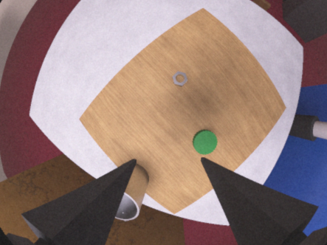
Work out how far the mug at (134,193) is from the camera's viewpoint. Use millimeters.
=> 176 mm
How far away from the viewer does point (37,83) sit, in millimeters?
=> 268 mm
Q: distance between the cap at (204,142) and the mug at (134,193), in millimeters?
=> 156 mm
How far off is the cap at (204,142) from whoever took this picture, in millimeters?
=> 231 mm
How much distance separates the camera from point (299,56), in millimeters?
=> 196 mm
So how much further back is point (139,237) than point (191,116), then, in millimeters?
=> 137 mm
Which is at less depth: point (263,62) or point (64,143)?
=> point (263,62)
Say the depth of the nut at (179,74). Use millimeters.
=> 228 mm
